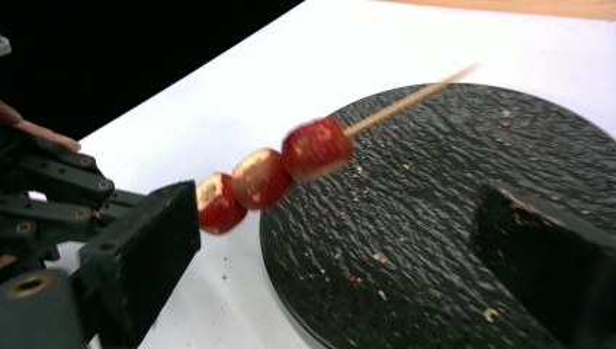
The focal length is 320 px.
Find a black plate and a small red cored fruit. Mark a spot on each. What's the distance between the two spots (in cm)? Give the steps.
Black plate: at (484, 134), depth ≈ 21.2 cm
Small red cored fruit: at (223, 213), depth ≈ 14.4 cm
Offset in the image plane ≈ 16.4 cm
Depth offset = 21.2 − 14.4 = 6.8 cm
Straight-line distance = √(offset in the image plane² + depth offset²) = √(16.4² + 6.8²) = 17.8 cm
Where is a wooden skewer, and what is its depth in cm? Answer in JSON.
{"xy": [438, 86], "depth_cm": 23.8}
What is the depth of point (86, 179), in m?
0.173
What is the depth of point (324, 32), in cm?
42.5
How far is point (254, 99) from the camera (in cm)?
36.6
